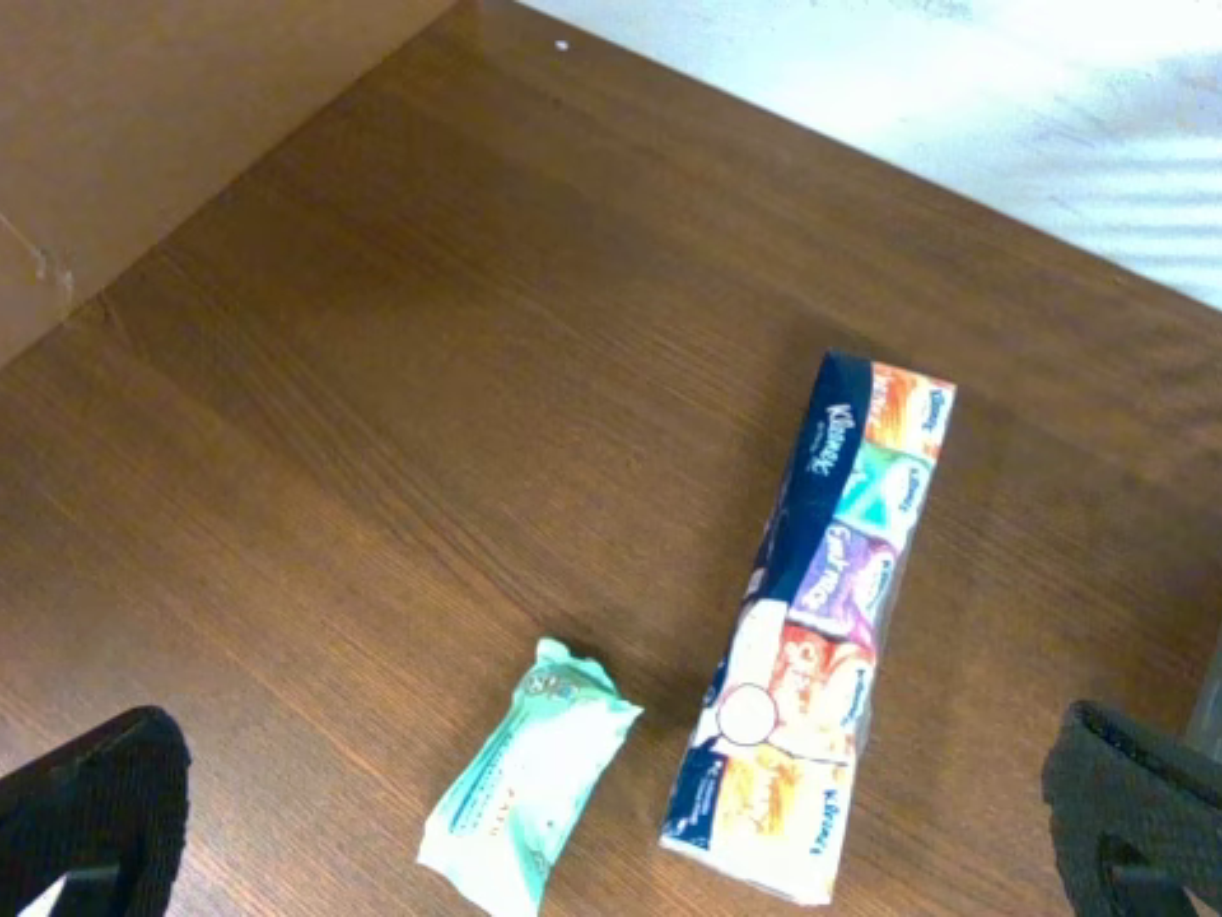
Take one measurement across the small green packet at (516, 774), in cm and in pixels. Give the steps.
Real span ~ 5.7 cm
Edges: (477, 754), (584, 808)
Span in pixels = sqrt((584 - 477)**2 + (808 - 754)**2) = 120 px
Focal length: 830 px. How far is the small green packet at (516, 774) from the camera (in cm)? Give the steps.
Distance from the camera = focal length * real span / span in pixels = 830 * 5.7 / 120 = 39.4 cm
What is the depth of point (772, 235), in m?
0.57
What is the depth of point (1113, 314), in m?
0.54
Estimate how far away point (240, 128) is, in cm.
59.6
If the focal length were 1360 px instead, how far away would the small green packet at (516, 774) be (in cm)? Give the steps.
Distance from the camera = focal length * real span / span in pixels = 1360 * 5.7 / 120 = 64.6 cm
